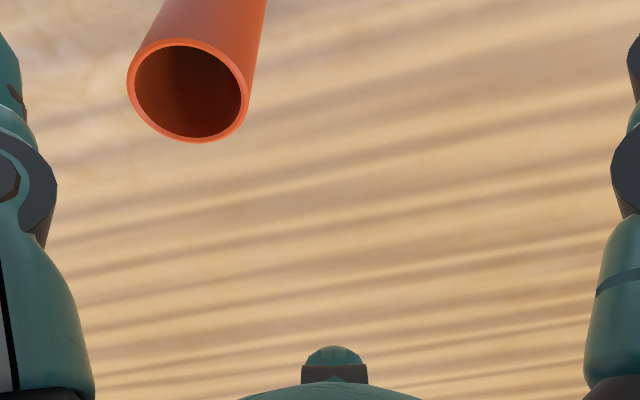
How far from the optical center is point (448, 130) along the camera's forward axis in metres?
0.37

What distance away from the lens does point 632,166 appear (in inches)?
2.88

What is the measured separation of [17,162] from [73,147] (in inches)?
13.29

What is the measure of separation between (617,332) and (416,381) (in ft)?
1.99

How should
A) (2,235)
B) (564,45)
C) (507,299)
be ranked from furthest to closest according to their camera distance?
(507,299), (564,45), (2,235)

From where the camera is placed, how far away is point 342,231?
0.45m

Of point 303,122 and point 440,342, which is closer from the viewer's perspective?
point 303,122

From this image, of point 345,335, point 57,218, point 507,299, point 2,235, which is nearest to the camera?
point 2,235

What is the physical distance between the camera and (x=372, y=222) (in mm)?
438

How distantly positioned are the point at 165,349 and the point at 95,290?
4.59 inches

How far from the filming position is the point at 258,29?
242 mm

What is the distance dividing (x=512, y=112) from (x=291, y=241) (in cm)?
21.0

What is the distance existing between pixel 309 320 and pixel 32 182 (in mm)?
479

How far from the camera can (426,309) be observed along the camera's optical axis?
524 millimetres

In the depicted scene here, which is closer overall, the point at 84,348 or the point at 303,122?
the point at 84,348

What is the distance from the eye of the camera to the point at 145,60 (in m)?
0.21

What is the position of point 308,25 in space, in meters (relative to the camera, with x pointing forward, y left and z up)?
(0.320, 0.007, 0.109)

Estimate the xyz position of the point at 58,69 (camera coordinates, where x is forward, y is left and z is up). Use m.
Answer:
(0.339, 0.173, 0.086)

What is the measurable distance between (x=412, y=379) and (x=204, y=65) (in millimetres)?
489

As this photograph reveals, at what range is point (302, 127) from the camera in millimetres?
371

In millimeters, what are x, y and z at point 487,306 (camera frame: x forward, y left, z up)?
(521, -170, -108)

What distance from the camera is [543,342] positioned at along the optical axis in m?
0.57

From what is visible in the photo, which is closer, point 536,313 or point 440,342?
point 536,313
